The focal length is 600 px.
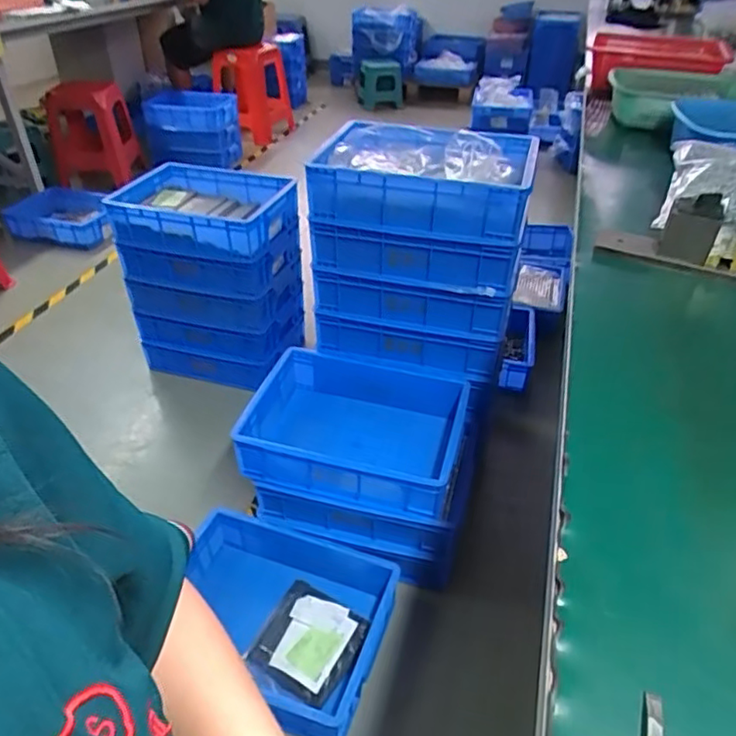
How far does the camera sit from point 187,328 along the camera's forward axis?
1626 millimetres

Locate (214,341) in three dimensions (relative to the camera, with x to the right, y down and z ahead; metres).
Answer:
(-0.417, -0.072, 1.629)

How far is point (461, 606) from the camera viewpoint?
121.0 centimetres

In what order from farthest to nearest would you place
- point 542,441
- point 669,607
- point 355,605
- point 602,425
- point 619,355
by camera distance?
point 542,441, point 355,605, point 619,355, point 602,425, point 669,607

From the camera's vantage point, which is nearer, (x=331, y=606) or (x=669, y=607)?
(x=669, y=607)

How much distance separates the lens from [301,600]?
113.3 cm

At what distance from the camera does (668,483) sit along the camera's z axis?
46.9 centimetres

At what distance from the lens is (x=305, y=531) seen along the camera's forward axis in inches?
46.86

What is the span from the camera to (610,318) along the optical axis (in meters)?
0.661

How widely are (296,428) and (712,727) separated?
3.512 ft

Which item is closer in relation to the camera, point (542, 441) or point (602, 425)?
point (602, 425)

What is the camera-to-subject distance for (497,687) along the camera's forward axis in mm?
1194

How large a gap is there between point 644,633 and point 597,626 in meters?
0.028

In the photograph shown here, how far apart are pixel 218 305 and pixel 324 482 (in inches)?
25.59

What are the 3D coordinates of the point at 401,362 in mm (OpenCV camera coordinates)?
(71, -11, 1273)

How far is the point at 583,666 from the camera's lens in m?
0.340

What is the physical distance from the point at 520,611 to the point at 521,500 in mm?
259

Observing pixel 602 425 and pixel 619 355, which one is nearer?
pixel 602 425

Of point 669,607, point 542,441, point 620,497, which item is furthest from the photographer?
point 542,441

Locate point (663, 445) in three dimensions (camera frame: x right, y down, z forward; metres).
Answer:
(0.249, 0.066, 0.506)

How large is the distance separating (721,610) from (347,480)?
761 mm

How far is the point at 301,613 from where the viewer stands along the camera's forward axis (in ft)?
3.659

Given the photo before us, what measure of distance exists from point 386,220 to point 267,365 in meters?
0.638
